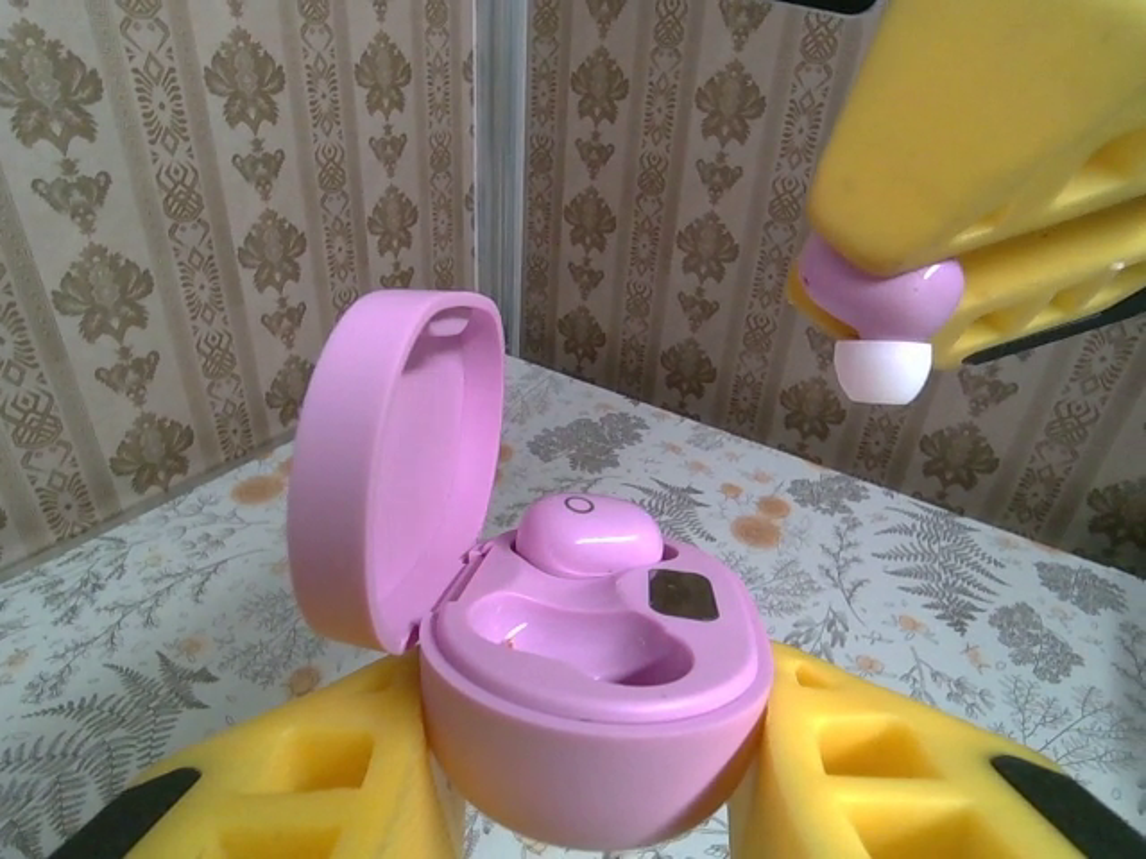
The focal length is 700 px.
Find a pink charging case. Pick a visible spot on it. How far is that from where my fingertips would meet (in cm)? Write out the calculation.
Where the fingertips would meet: at (592, 685), depth: about 9.4 cm
Pink charging case: at (595, 652), depth: about 8.0 cm
Ahead = object depth - fingertip depth = 8.0 - 9.4 = -1.4 cm
Right of the fingertips: about 0.0 cm
Down from the fingertips: about -0.9 cm
Straight-line distance = sqrt(ahead^2 + right^2 + down^2) = sqrt((-1.4)^2 + 0.0^2 + (-0.9)^2) = 1.7 cm
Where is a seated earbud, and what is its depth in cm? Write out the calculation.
Location: (570, 535)
Edge pixels: (516, 535), (661, 535)
Span in the image = 661 - 516 = 145 px
Real span: about 2.0 cm
Distance = focal length * real span / span in the image = 700 * 2.0 / 145 = 9.7 cm
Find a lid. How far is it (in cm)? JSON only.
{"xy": [439, 394], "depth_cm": 9.9}
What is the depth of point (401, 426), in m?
0.089
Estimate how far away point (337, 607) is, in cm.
6.4
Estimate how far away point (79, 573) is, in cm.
47.9
